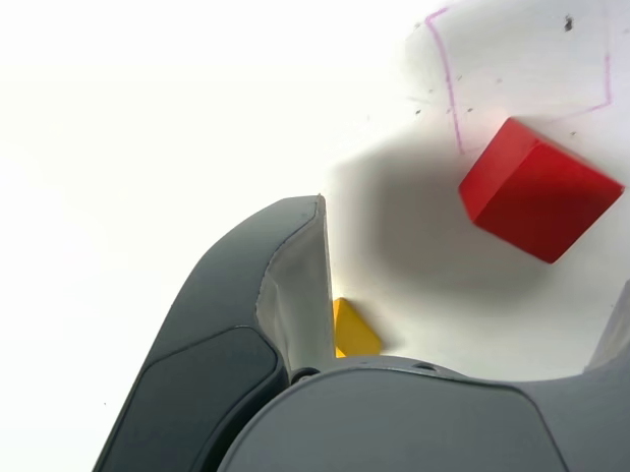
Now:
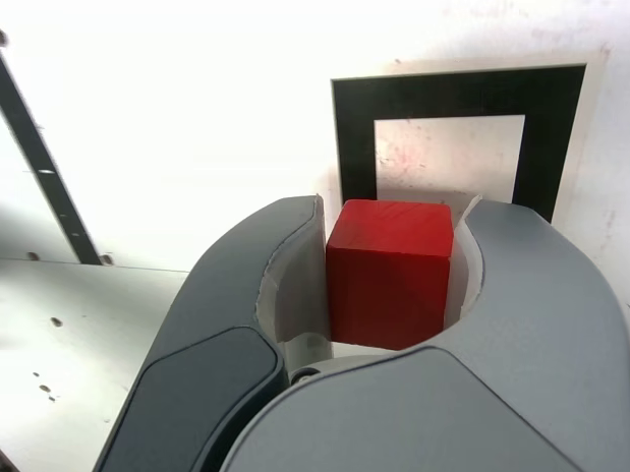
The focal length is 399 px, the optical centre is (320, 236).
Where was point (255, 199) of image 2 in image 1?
out of view
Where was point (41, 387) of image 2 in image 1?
out of view
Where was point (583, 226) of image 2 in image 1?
out of view
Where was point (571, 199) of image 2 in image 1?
out of view
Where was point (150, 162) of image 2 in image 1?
out of view
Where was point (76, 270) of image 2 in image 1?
out of view
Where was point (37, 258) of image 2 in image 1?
out of view
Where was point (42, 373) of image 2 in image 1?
out of view
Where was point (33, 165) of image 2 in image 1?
out of view
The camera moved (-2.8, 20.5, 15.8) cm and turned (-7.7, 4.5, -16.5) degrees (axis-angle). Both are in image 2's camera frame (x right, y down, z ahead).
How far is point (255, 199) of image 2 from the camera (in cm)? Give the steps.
Same point in image 1: out of view, so can't triangulate
Depth by eye: about 21.3 cm
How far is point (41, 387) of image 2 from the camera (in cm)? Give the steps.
Same point in image 1: out of view, so can't triangulate
Depth by eye: about 38.7 cm
